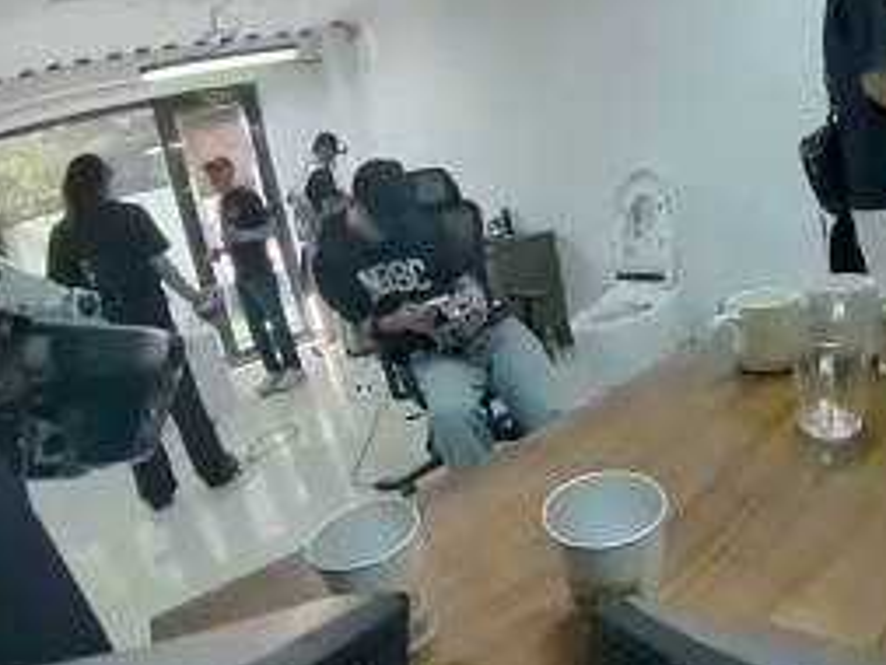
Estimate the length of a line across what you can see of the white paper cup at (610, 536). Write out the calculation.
True size ≈ 6.6 cm
Opposite edges: (562, 545), (662, 527)
Apparent size = √((662 − 562)² + (545 − 527)²) = 102 px
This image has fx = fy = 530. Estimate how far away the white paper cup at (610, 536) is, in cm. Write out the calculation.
Depth = focal length × true size ÷ apparent size = 530 × 6.6 ÷ 102 = 34.3 cm
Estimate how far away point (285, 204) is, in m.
4.849
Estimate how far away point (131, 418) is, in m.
0.306
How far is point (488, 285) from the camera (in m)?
1.886
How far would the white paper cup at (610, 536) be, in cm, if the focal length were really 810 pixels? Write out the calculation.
Depth = focal length × true size ÷ apparent size = 810 × 6.6 ÷ 102 = 52.4 cm
